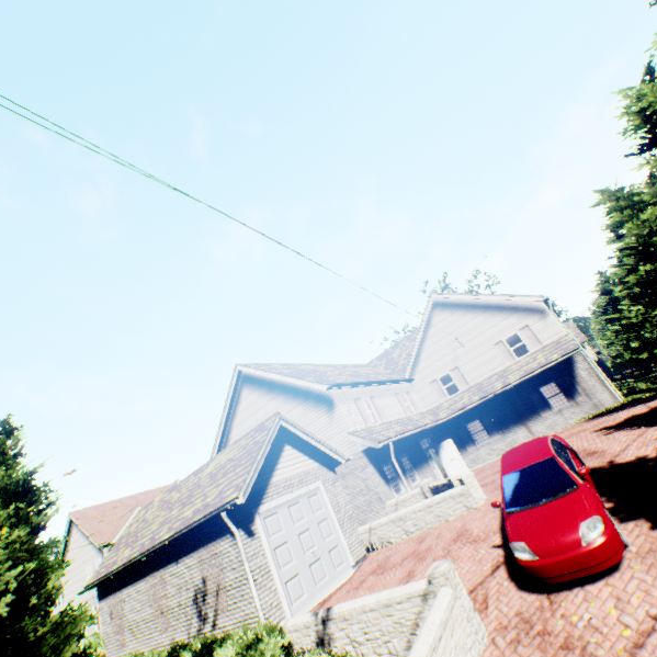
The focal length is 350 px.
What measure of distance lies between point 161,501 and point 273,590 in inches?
350

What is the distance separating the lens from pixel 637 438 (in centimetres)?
1024

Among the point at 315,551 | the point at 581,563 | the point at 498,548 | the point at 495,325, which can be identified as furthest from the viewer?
the point at 495,325

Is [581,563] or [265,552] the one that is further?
[265,552]

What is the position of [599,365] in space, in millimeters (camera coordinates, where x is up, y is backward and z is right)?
(-6028, -55800, 43112)

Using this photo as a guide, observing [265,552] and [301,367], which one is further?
[301,367]

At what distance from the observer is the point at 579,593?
613cm

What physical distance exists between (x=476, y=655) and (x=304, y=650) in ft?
14.8

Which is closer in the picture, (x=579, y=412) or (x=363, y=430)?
(x=363, y=430)

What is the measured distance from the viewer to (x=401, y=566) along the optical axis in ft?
34.0

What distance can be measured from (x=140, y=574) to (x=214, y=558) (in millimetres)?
4686

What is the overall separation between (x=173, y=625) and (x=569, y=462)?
13164mm

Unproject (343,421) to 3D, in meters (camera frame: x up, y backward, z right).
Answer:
(-4.61, -17.19, 0.76)

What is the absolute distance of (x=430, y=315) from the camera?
25408 mm

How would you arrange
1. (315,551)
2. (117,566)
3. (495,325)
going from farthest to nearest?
(495,325) > (117,566) > (315,551)

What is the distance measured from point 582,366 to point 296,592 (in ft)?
62.4

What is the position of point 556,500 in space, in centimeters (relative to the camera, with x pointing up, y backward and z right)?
(-354, -716, 468)

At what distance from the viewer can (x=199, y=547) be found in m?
11.1

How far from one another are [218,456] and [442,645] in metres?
11.1

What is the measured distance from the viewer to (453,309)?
80.3 ft

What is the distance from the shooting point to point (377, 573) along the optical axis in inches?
431

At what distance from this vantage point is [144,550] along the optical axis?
1260 centimetres

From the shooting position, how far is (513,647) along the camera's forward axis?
19.2 feet
